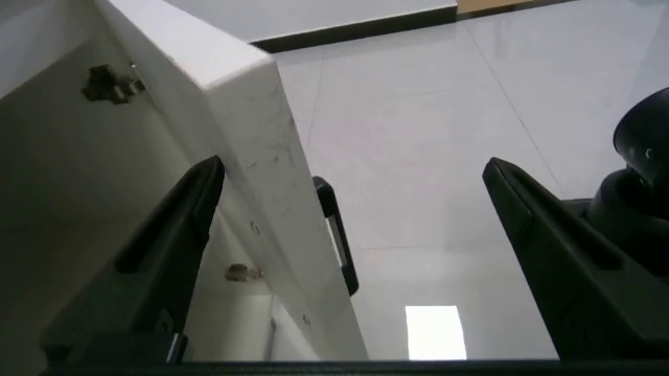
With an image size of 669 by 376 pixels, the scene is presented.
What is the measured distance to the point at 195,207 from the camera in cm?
9.4

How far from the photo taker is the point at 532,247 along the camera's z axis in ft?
0.315

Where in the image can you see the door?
(261, 156)

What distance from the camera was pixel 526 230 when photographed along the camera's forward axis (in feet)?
0.318

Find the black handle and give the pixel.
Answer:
(341, 244)

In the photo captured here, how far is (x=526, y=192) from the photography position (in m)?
0.098

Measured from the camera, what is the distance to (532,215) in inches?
3.72
